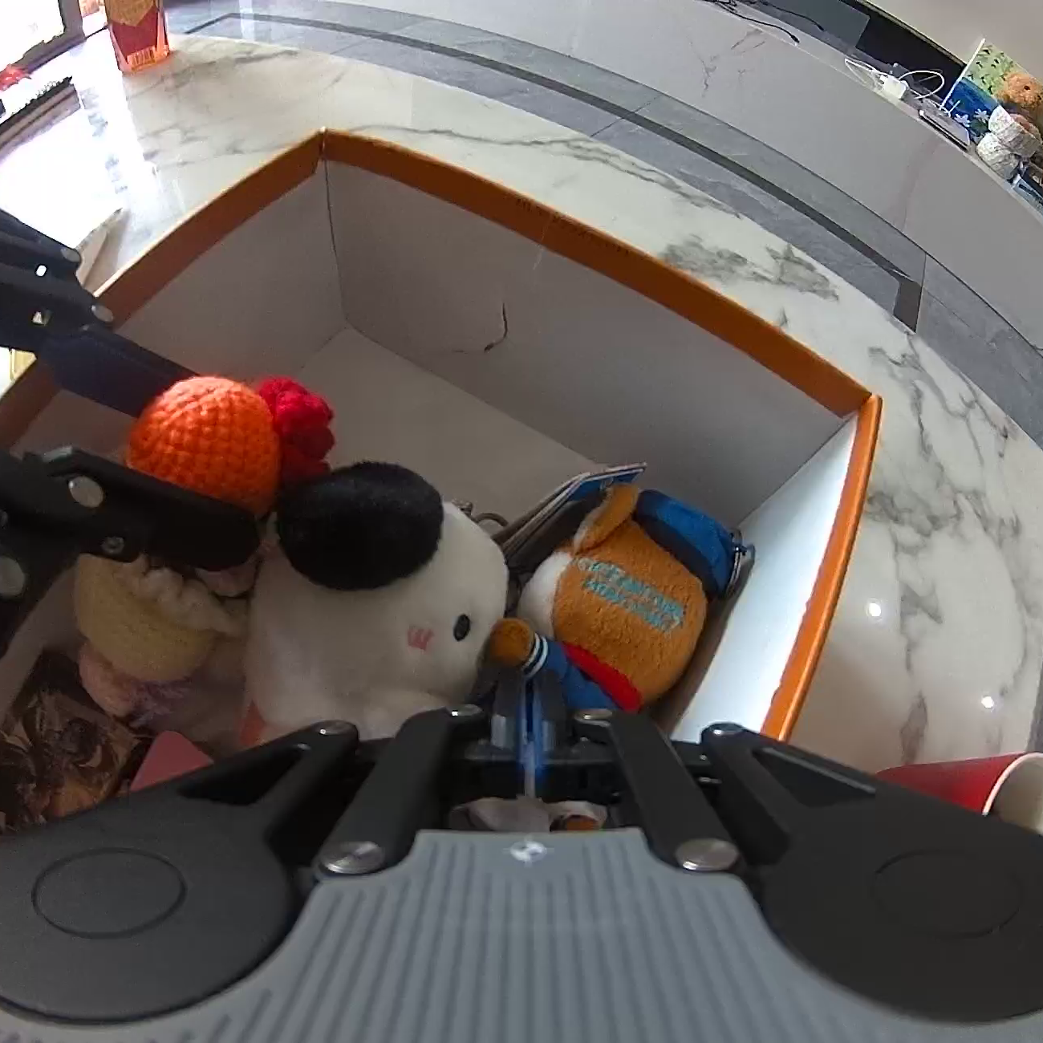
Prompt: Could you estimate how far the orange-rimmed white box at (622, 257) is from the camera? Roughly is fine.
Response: roughly 16 centimeters

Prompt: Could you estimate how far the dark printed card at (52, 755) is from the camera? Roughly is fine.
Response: roughly 15 centimeters

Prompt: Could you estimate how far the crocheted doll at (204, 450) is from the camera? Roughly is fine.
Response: roughly 12 centimeters

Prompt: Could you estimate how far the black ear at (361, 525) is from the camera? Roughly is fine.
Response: roughly 13 centimeters

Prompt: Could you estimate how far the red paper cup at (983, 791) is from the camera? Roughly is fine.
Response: roughly 14 centimeters

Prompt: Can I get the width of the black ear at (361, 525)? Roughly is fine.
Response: roughly 4 centimeters

